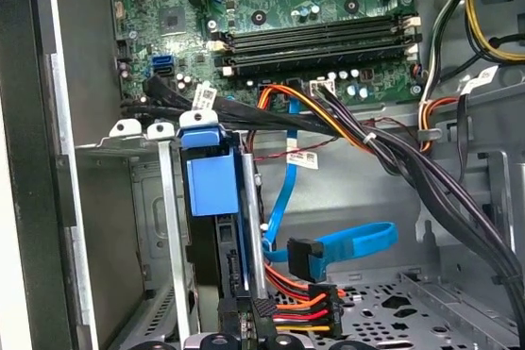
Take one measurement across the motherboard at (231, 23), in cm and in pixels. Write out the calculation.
Physical size ≈ 24.1 cm
Opposite edges: (115, 23), (418, 23)
Size in the image = 418 - 115 = 303 px
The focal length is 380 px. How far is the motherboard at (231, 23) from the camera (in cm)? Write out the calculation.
Depth = focal length × physical size / size in the image = 380 × 24.1 / 303 = 30.2 cm
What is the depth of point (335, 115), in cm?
25.7
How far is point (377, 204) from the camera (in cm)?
32.2
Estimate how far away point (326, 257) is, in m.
0.195
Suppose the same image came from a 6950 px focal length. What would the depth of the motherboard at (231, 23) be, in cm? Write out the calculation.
Depth = focal length × physical size / size in the image = 6950 × 24.1 / 303 = 552.8 cm
